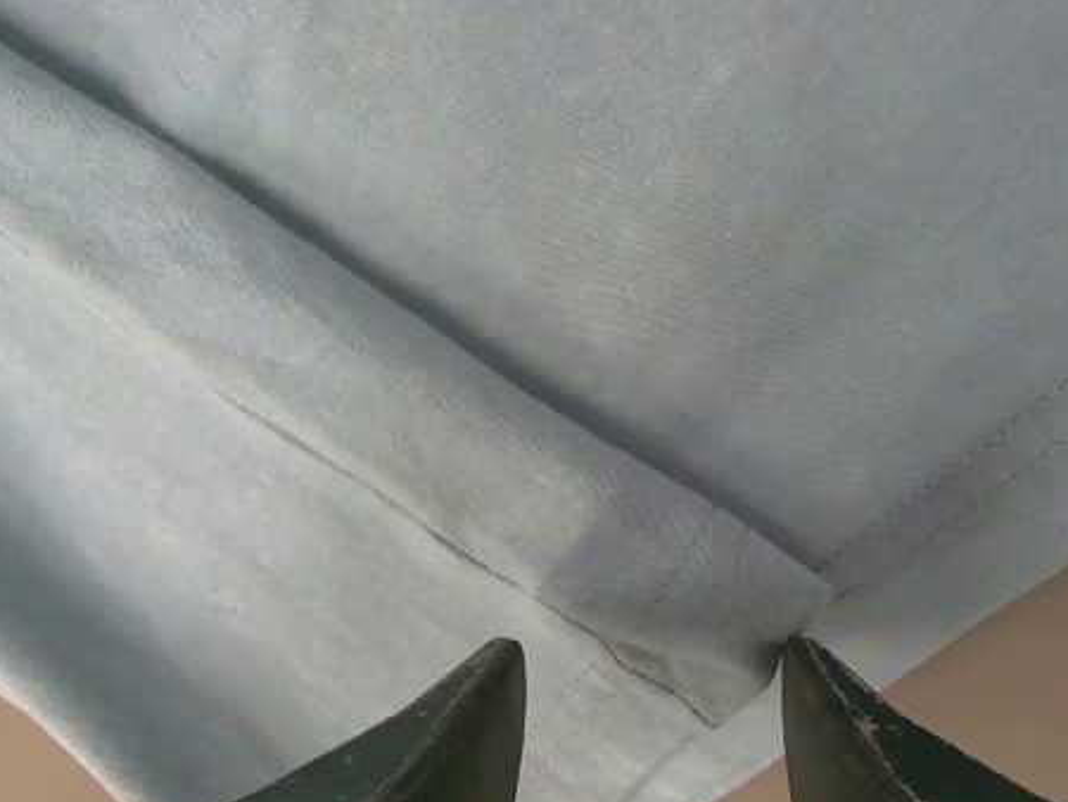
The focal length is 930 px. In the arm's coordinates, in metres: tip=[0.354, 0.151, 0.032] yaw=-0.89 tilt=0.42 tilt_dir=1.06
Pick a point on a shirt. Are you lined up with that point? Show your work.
Shirt: at (701, 596)
Where the gripper would land: (663, 619)
Error right in the picture ≈ 0.006 m
Error up in the picture ≈ 0.006 m
Picture right, in the arm's axes = (cos(yaw), sin(yaw)) = (cos(-0.89), sin(-0.89)) = (0.629, -0.777)
Picture up, in the arm's axes = (-sin(yaw), cos(yaw)) = (0.777, 0.629)
Move = error right × picture right + error up × picture up = 0.006 × (0.629, -0.777) + 0.006 × (0.777, 0.629) = (0.008, -0.001) m
New position = tip + move = (0.354, 0.151) + (0.008, -0.001) = (0.362, 0.150) m
Distance to move = √(0.008² + (-0.001)²) = 0.008 m
Lined up (within 0.02 m)? 0.008 < 0.02, so yes
